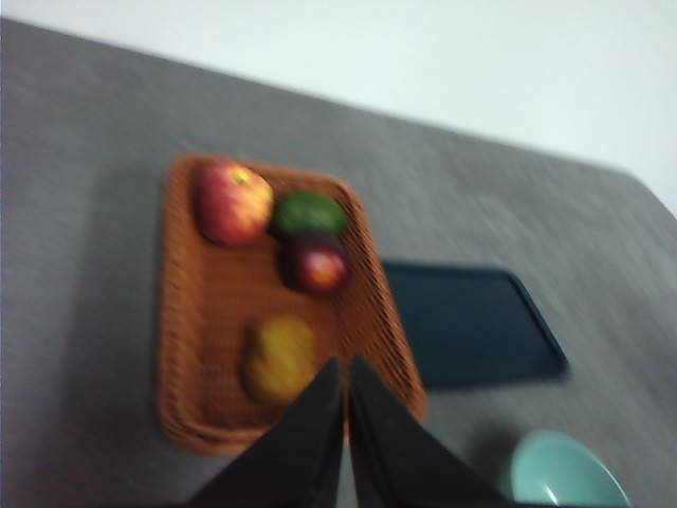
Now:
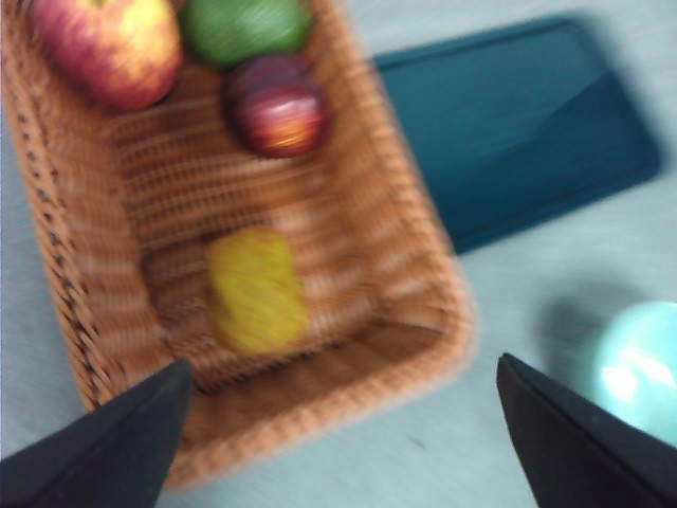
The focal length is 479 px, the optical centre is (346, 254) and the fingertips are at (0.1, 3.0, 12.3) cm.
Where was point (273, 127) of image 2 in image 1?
[313, 268]
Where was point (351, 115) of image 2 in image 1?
[363, 272]
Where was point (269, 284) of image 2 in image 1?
[296, 345]
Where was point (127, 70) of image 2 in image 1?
[241, 218]
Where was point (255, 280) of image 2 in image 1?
[288, 341]
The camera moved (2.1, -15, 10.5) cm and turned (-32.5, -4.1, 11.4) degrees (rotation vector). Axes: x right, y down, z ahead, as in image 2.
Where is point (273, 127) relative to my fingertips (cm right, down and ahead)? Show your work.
Match in image 1: (313, 268)
Lens distortion: small
Corrected for the turn = (313, 268) rotated by (32.5, 4.1, -11.4) degrees = (319, -25)
Shift in y = -25 − 127 = -152 px
Pixels from centre = -25 − 254 = -279 px
Depth = (focal length × move down − pixels from centre × move ahead) ÷ shift = (479 × (-15) − (-279) × 10.5) ÷ (-152) = (-7185 − (-2929.5)) ÷ (-152) = -4255.5 ÷ (-152) = 28.0 cm
Right of the camera = (x − centre x) × depth ÷ focal length = (273 − 346) × 28.0 ÷ 479 = -4.3 cm
Down from the camera = (y − centre y) × depth ÷ focal length = (127 − 254) × 28.0 ÷ 479 = -7.4 cm
From the fingertips = (right, down, depth) − fingertips = (-4.3, -7.4, 28.0) − (0.1, 3.0, 12.3) = (-4.4, -10.4, 15.7) cm
If I closed now, would that point be between the fingertips? no
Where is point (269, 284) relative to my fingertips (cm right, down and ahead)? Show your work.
Match in image 1: (296, 345)
Lens distortion: small
Corrected for the turn = (296, 345) rotated by (32.5, 4.1, -11.4) degrees = (321, 70)
Shift in y = 70 − 284 = -214 px
Pixels from centre = 70 − 254 = -184 px
Depth = (focal length × move down − pixels from centre × move ahead) ÷ shift = (479 × (-15) − (-184) × 10.5) ÷ (-214) = (-7185 − (-1932)) ÷ (-214) = -5253 ÷ (-214) = 24.5 cm
Right of the camera = (x − centre x) × depth ÷ focal length = (269 − 346) × 24.5 ÷ 479 = -3.9 cm
Down from the camera = (y − centre y) × depth ÷ focal length = (284 − 254) × 24.5 ÷ 479 = 1.5 cm
From the fingertips = (right, down, depth) − fingertips = (-3.9, 1.5, 24.5) − (0.1, 3.0, 12.3) = (-4.0, -1.5, 12.2) cm
If I closed now, would that point be between the fingertips? no
